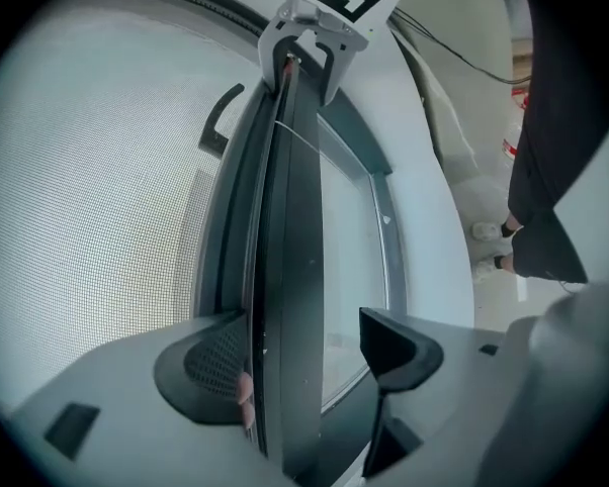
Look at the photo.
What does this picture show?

A wide-angle view past gripper jaws shows a dark-framed window with a mesh screen, another gripper-like device at the top, and a person's legs on the right.

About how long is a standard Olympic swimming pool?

An Olympic swimming pool is 50 metres long.

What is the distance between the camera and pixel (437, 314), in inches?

19.0 inches

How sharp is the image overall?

It is somewhat soft and hazy, with the nearest gripper parts looking blurry.

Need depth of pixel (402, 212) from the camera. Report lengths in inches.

27.3 inches

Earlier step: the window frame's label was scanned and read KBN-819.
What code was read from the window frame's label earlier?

KBN-819

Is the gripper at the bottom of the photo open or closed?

Open

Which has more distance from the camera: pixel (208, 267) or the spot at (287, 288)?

the spot at (287, 288)

